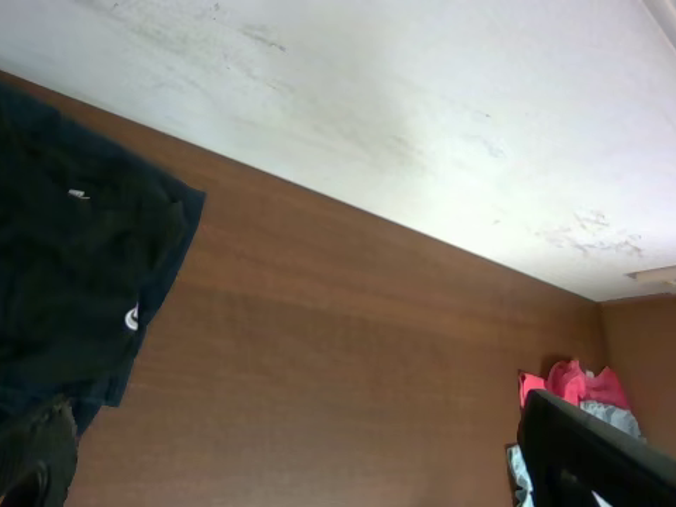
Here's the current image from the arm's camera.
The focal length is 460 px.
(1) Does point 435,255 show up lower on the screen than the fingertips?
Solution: no
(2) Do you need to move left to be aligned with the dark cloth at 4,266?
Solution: yes
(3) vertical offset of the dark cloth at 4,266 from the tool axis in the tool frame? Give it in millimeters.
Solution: 69 millimeters down
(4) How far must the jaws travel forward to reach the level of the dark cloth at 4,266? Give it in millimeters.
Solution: 199 millimeters
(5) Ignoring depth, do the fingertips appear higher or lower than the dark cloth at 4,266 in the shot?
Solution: lower
